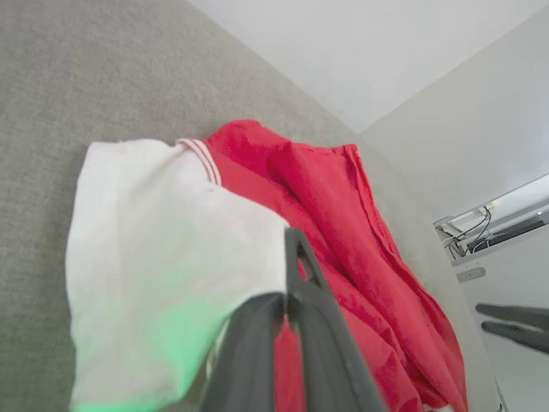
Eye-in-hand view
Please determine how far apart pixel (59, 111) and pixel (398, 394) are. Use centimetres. 29
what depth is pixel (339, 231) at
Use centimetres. 26
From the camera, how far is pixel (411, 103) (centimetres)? 79
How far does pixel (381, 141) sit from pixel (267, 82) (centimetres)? 63
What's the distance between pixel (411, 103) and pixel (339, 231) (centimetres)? 66
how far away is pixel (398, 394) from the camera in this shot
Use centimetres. 25
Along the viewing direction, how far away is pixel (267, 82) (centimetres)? 34
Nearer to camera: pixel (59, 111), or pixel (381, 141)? pixel (59, 111)
